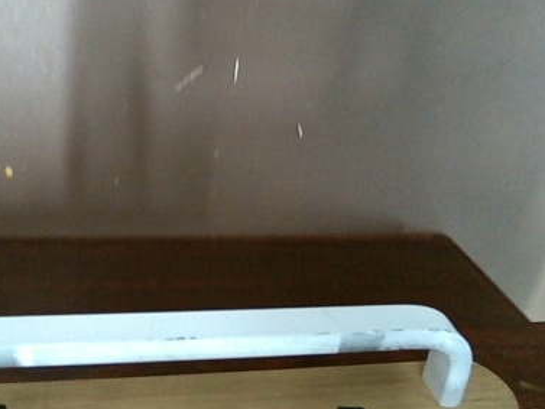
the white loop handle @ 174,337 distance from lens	15 centimetres.
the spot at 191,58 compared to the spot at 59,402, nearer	The spot at 59,402.
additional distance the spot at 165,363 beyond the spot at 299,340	3 centimetres.
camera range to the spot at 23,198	27 centimetres.
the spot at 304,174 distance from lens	31 centimetres.
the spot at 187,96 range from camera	27 centimetres.
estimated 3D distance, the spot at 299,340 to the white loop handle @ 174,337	4 centimetres.
